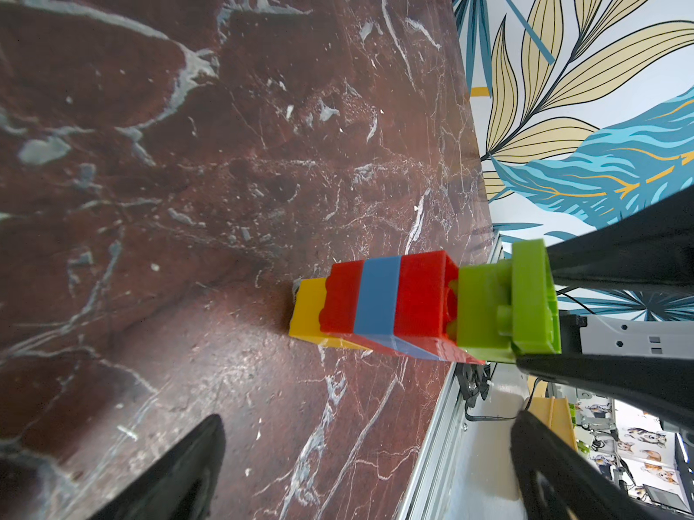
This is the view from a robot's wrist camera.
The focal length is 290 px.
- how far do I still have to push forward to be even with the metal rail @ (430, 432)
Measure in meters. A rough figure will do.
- ~0.14 meters.
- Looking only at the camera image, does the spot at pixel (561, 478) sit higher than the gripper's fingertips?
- No.
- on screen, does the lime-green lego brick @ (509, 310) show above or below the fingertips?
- Above.
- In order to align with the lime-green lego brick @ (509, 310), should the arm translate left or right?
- Right.
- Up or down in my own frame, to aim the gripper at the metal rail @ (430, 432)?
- Down.
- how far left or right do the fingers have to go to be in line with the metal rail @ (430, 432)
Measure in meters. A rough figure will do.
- Right by 0.07 meters.
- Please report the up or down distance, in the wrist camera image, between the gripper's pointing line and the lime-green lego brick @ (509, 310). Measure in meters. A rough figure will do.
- Up by 0.03 meters.
